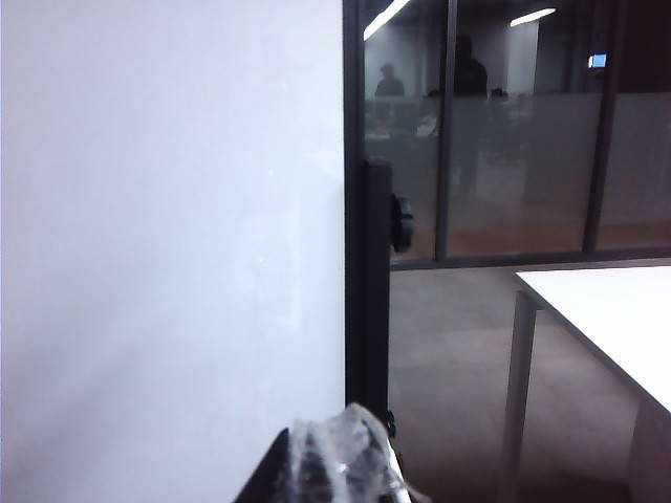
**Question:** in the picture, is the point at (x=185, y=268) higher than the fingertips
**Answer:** yes

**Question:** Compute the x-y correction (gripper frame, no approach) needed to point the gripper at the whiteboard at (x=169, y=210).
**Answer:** 133 millimeters left, 89 millimeters down

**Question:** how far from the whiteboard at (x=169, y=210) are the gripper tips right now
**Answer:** roughly 317 millimeters

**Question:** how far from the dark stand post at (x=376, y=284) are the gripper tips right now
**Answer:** roughly 306 millimeters

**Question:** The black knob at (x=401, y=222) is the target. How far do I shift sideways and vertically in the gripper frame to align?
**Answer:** 51 millimeters right, 100 millimeters down

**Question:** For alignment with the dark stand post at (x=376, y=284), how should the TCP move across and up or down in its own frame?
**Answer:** 33 millimeters right, 152 millimeters down

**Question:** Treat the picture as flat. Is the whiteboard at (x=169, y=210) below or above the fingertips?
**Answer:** above

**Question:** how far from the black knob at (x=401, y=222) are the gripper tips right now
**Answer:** roughly 300 millimeters

